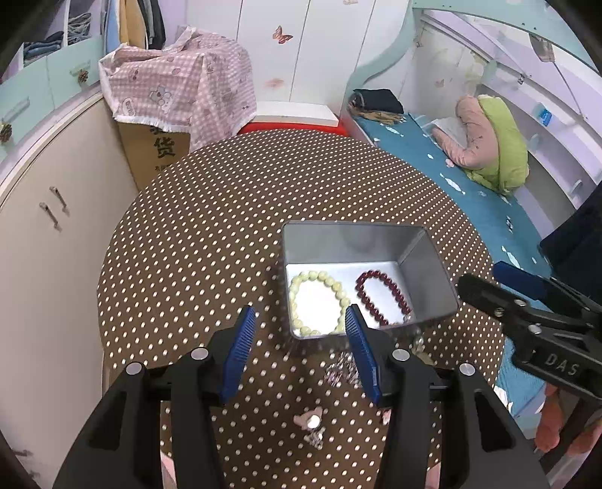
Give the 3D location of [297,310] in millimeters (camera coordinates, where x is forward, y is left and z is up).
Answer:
(212, 5, -54)

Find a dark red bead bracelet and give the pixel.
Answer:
[380,292]

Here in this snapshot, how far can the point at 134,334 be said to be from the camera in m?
0.171

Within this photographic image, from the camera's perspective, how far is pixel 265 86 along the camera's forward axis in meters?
1.265

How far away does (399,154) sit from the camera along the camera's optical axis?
3.486 feet

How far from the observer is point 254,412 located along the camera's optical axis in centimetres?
15.6

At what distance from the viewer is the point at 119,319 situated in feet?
0.575

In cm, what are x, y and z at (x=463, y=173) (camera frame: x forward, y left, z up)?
(112.3, -99.7, 48.3)

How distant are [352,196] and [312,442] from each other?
0.308 m

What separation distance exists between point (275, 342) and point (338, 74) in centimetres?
169.5

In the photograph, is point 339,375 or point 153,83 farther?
point 153,83

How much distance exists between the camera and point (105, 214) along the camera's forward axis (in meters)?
0.708

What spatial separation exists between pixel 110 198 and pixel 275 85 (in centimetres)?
123.3

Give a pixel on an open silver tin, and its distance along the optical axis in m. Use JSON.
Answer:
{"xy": [350, 235], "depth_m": 0.212}

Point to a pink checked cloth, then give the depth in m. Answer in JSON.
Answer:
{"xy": [177, 94], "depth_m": 0.603}

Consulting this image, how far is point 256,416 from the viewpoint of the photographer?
15.4 centimetres

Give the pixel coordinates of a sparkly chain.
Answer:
[338, 371]

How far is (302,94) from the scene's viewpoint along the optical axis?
53.48 inches

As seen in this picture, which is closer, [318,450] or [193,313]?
[318,450]

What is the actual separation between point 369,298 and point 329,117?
1.389 meters

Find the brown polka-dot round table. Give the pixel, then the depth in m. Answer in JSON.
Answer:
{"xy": [225, 210], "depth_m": 0.278}

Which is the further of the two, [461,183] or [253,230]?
[461,183]

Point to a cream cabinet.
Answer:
(41, 233)
